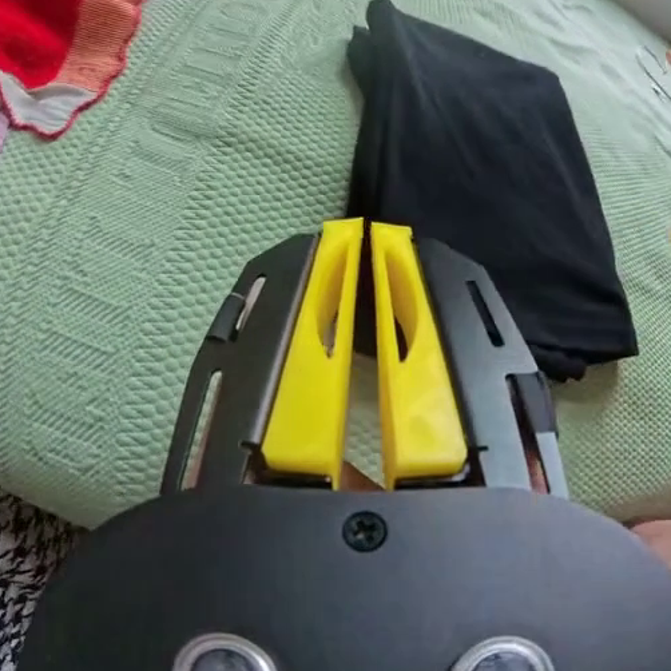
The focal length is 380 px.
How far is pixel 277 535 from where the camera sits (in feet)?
0.180

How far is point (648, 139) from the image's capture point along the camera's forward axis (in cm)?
43.6

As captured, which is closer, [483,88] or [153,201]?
[153,201]

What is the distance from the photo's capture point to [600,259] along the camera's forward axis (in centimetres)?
30.3

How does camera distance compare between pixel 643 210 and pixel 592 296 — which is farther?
pixel 643 210

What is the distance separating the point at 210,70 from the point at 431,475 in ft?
1.042

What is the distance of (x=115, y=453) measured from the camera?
0.186 m

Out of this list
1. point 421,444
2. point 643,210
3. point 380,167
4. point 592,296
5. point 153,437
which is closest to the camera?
point 421,444

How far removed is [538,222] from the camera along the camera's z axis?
0.943ft

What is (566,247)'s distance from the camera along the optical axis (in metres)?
0.290

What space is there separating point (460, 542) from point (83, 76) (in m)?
0.343

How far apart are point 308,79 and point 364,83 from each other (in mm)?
50

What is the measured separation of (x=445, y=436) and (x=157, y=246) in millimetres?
204

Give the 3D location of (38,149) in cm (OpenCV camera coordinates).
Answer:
(-21.0, -11.2, 19.1)

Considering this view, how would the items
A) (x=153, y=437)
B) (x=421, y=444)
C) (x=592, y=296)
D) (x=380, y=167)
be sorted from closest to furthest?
(x=421, y=444) < (x=153, y=437) < (x=380, y=167) < (x=592, y=296)

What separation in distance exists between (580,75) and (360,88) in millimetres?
442

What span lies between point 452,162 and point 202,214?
19.7 cm

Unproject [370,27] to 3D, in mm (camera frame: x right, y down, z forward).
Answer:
(29, -291, 277)

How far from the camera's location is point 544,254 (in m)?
0.281

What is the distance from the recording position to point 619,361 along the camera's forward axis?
297 mm

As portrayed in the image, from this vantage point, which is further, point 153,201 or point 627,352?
point 627,352

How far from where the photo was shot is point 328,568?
5.1 cm

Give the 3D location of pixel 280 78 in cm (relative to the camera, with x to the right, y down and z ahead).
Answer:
(-5.0, -20.7, 25.8)
